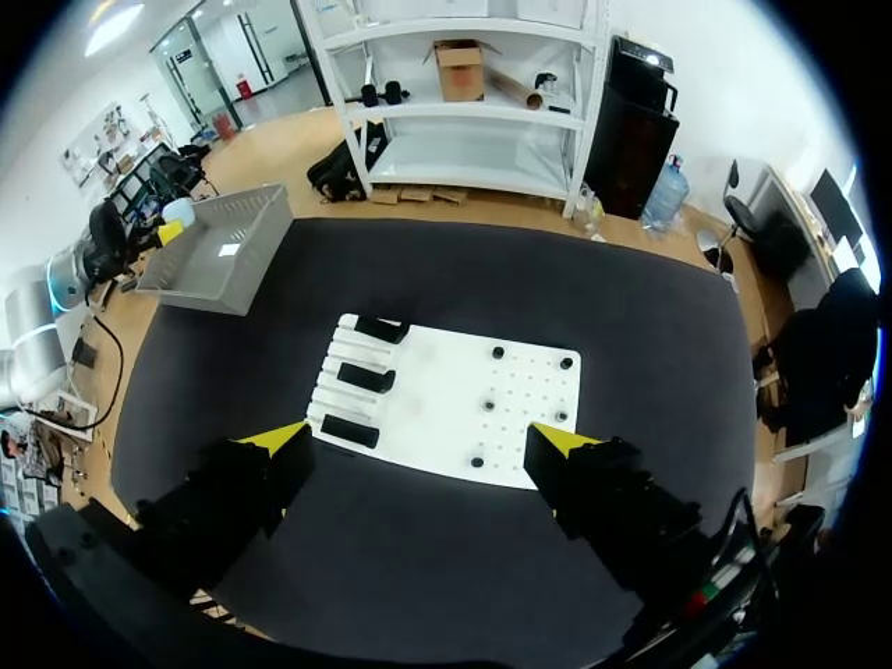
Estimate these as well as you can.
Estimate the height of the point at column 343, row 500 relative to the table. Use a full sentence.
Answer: The point at column 343, row 500 is 0 cm above the table.
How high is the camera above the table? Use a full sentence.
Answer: The lens's height over the table is 32 cm.
